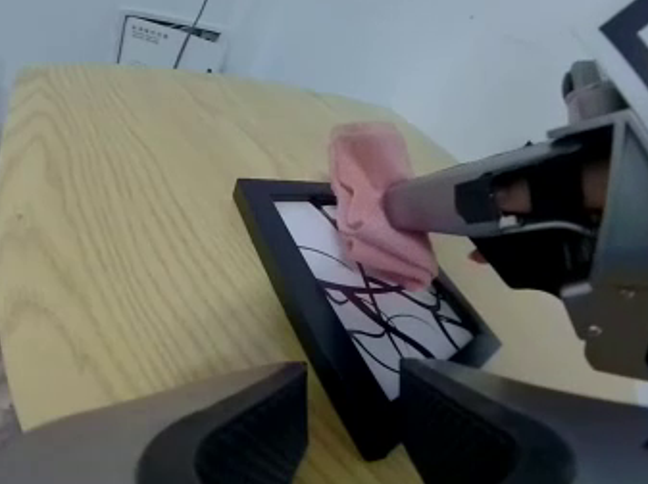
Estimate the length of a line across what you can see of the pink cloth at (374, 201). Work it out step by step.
Real span ≈ 10.1 cm
Edge pixels: (354, 124), (397, 285)
Span in the image = √((397 - 354)² + (285 - 124)²) = 167 px
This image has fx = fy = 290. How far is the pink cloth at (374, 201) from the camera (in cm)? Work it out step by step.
Distance from the camera = focal length × real span / span in the image = 290 × 10.1 / 167 = 17.5 cm
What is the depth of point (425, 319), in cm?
15.1
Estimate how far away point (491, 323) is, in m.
0.195
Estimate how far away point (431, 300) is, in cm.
16.7
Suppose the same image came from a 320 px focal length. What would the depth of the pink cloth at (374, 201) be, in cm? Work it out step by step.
Distance from the camera = focal length × real span / span in the image = 320 × 10.1 / 167 = 19.4 cm
